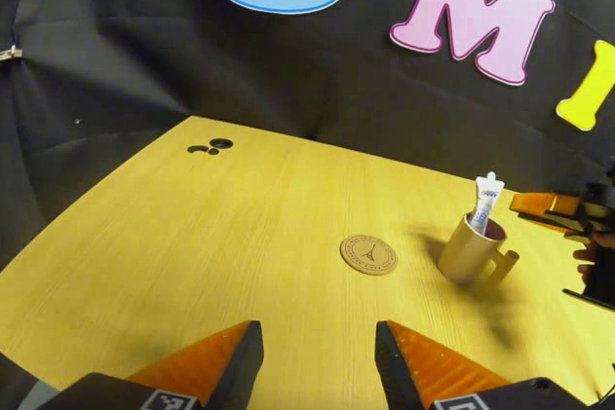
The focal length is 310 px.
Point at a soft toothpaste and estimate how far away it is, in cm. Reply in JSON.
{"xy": [485, 202], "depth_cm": 41.9}
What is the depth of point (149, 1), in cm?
50.6
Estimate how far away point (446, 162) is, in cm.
77.5
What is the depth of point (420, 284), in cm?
42.6
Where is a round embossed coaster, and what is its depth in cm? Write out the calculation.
Position in the image: (368, 255)
Edge pixels: (341, 243), (395, 266)
Size in the image = √((395 − 341)² + (266 − 243)²) = 59 px
Actual size ≈ 9.2 cm
Distance from the camera = focal length × actual size ÷ size in the image = 310 × 9.2 ÷ 59 = 48.3 cm
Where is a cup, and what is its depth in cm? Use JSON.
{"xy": [474, 251], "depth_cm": 41.9}
